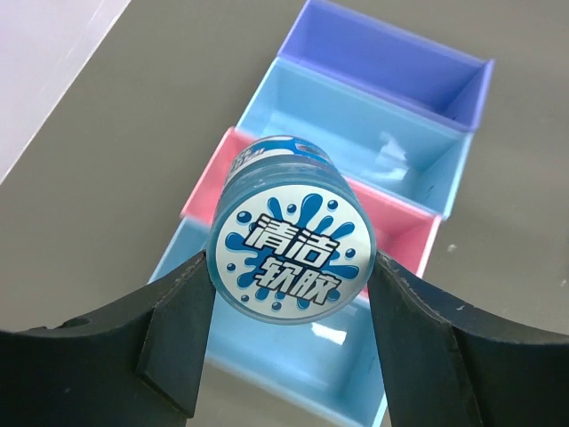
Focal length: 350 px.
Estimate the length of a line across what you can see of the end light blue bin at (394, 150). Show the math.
Physical span ≈ 16.8 cm
Opposite edges: (255, 95), (460, 177)
Span in the image = √((460 − 255)² + (177 − 95)²) = 221 px
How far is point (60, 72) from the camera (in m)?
0.33
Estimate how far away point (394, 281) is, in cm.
10.7
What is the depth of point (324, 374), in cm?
28.0
